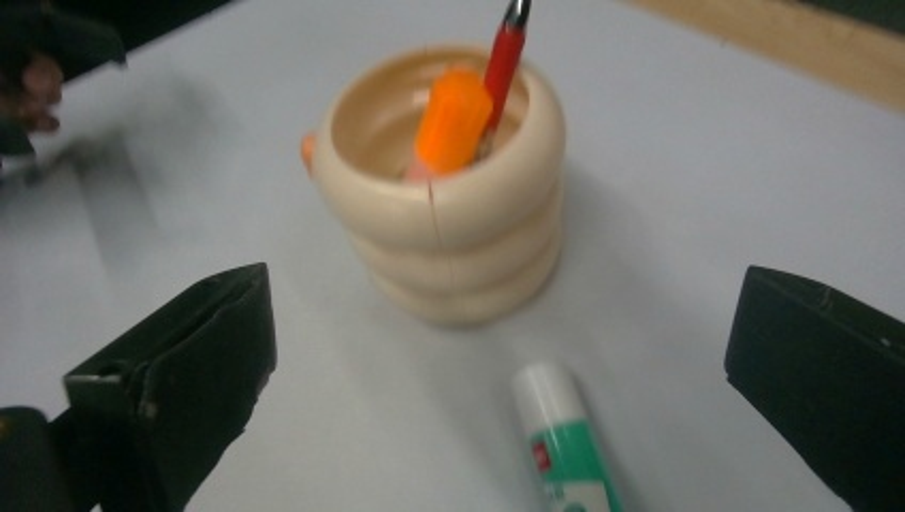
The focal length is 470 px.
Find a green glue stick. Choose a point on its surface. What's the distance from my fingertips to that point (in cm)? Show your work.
Where the fingertips would meet: at (488, 282), depth ~ 11.2 cm
Green glue stick: at (579, 491), depth ~ 16.3 cm
Forward = object depth - fingertip depth = 16.3 - 11.2 = 5.1 cm
Right of the fingertips ~ 3.6 cm
Down from the fingertips ~ 7.7 cm
Distance = sqrt(forward**2 + right**2 + down**2) = sqrt(5.1**2 + 3.6**2 + 7.7**2) = 9.9 cm
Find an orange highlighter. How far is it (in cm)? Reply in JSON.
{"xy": [459, 103], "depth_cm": 17.8}
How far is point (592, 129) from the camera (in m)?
0.292
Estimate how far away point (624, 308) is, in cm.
22.4
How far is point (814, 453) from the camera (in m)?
0.072
